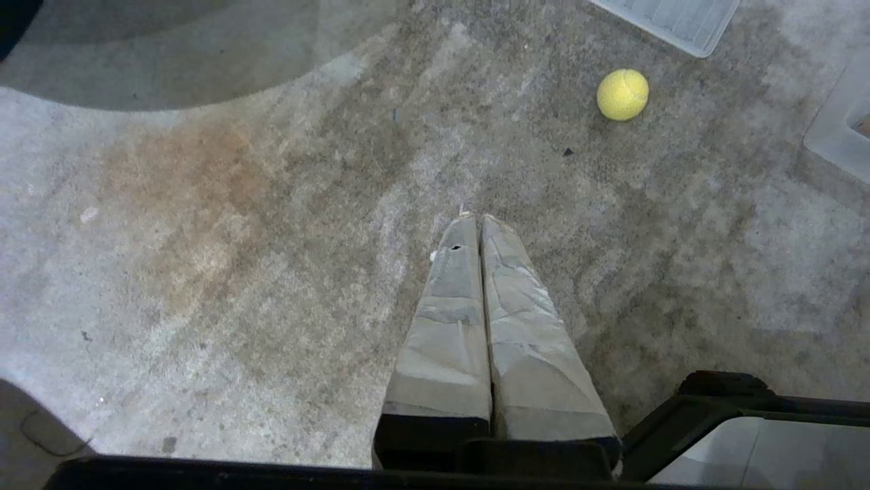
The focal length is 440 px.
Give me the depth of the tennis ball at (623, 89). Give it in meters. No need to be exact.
0.57 meters
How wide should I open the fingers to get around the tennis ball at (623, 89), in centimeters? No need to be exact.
6 centimeters
